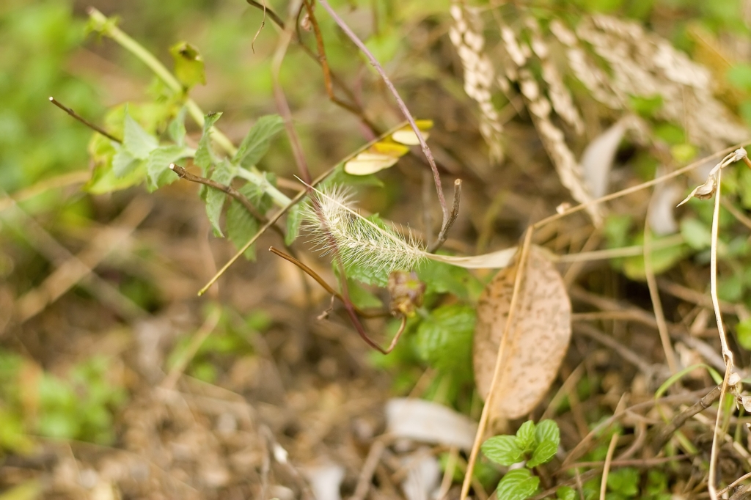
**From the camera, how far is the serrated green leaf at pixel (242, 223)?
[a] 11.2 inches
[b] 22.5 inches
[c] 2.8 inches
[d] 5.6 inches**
[a] 11.2 inches

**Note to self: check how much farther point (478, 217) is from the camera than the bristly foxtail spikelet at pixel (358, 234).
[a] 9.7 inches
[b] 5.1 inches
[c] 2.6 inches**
[b] 5.1 inches

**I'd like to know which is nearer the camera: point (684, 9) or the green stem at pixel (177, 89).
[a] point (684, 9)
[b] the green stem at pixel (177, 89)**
[b] the green stem at pixel (177, 89)

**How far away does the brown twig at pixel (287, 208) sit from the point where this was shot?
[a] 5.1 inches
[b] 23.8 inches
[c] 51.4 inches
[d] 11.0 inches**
[d] 11.0 inches

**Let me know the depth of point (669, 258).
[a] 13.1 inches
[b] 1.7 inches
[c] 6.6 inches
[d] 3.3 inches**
[a] 13.1 inches

